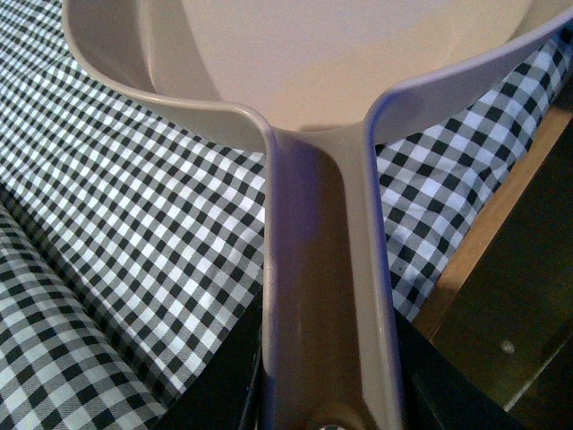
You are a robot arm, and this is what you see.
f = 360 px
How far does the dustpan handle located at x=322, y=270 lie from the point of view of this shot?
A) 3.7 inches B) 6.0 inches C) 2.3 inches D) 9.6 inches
A
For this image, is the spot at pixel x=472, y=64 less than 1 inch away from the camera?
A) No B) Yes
A
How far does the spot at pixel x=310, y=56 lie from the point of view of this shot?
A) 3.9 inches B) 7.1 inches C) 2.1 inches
B
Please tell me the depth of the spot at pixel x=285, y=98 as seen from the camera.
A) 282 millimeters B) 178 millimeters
B
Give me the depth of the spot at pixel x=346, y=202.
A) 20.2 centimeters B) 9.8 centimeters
B
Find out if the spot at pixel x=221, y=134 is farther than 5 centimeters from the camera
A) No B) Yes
B
